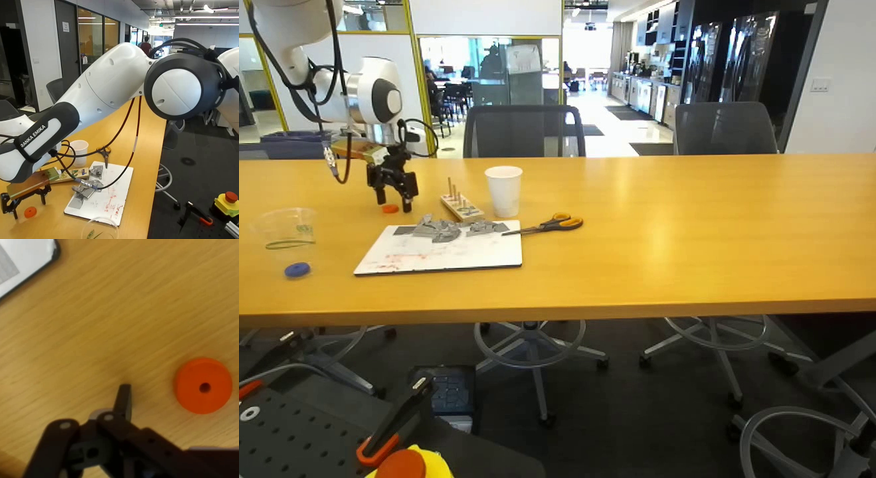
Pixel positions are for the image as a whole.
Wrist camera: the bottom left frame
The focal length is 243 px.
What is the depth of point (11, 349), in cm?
14.6
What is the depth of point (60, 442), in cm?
9.6
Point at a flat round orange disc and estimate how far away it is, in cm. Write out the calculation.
Pixel: (203, 399)
Edge pixels: (175, 397), (230, 375)
Apparent size = sqrt((230 - 175)^2 + (397 - 375)^2) = 59 px
Physical size ≈ 3.5 cm
Distance from the camera = focal length * physical size / apparent size = 243 * 3.5 / 59 = 14.4 cm
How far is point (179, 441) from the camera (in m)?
0.168
